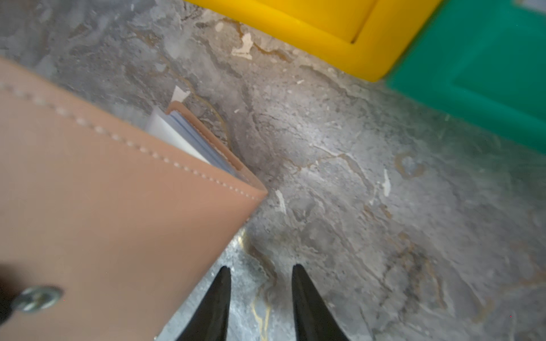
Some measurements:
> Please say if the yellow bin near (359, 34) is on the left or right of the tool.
right
